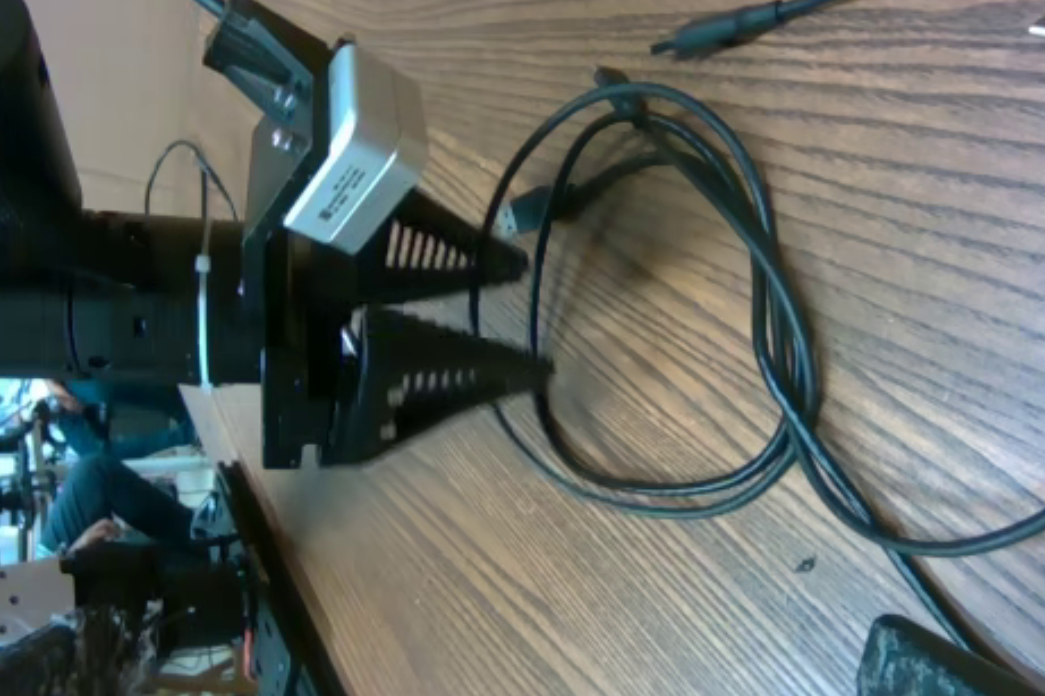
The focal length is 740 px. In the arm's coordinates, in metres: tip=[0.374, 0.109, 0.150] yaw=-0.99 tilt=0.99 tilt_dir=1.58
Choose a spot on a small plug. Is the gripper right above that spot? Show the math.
Small plug: at (726, 30)
Going straight down, the gripper lands at: (978, 531)
Error right in the picture ≈ -0.075 m
Error up in the picture ≈ 0.164 m
Picture right, in the arm's axes = (cos(yaw), sin(yaw)) = (cos(-0.99), sin(-0.99)) = (0.549, -0.836)
Picture up, in the arm's axes = (-sin(yaw), cos(yaw)) = (0.836, 0.549)
Move = error right * picture right + error up * picture up = -0.075 * (0.549, -0.836) + 0.164 * (0.836, 0.549) = (0.096, 0.153) m
Target = tip + move = (0.374, 0.109) + (0.096, 0.153) = (0.470, 0.262) m
Distance to move = sqrt(0.096^2 + 0.153^2) = 0.181 m
Lined up (within 0.02 m)? 0.181 >= 0.02, so no
